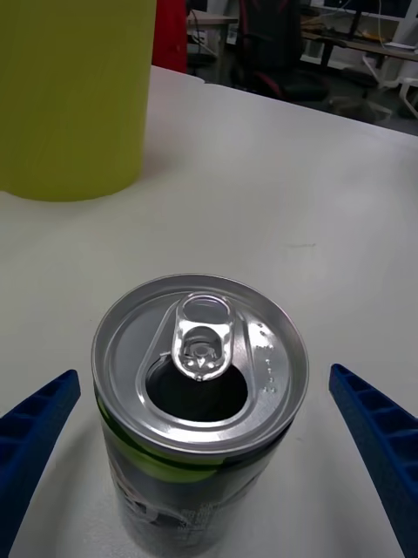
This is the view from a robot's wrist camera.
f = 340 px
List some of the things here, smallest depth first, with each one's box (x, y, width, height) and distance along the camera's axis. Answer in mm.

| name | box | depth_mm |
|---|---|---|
| silver soda can | [92, 275, 216, 281] | 78 |
| yellow-green bucket | [0, 0, 156, 201] | 248 |
| black office chair | [231, 0, 97, 102] | 2237 |
| wooden desk | [187, 10, 52, 73] | 2557 |
| wooden desk | [302, 30, 116, 32] | 2599 |
| computer monitor | [188, 0, 20, 11] | 2892 |

